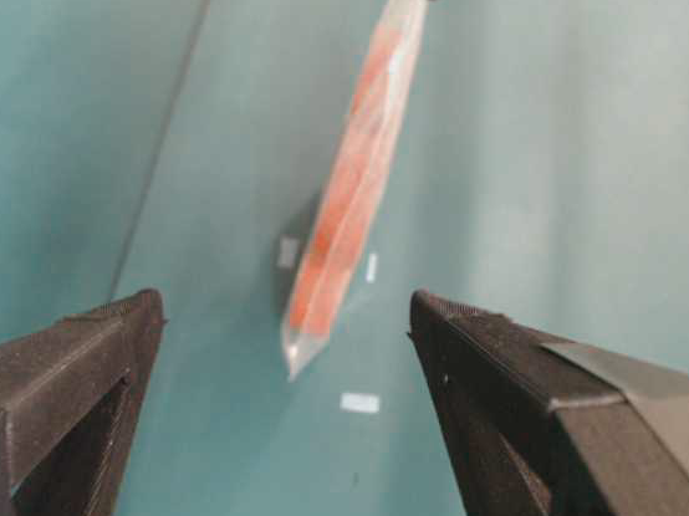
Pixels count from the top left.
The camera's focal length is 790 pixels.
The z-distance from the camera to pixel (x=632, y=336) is 16.1 in.
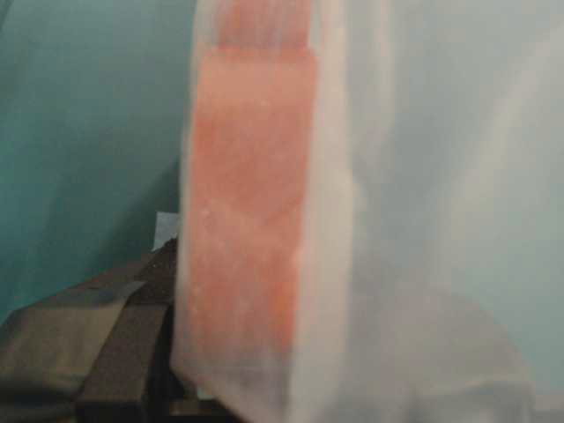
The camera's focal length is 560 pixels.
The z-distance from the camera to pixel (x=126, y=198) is 8.2 in.
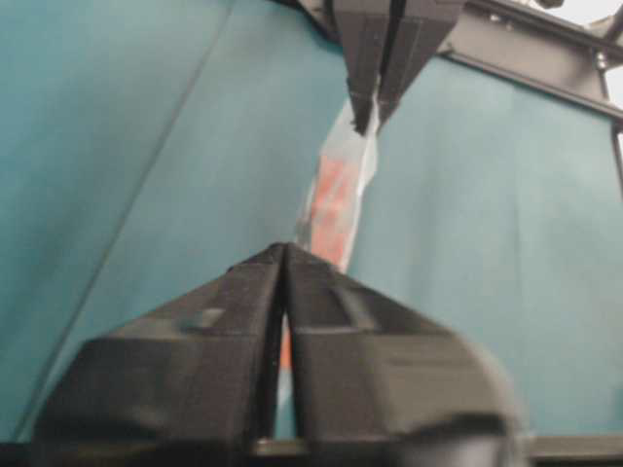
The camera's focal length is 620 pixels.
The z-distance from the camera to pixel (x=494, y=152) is 26.2 in.
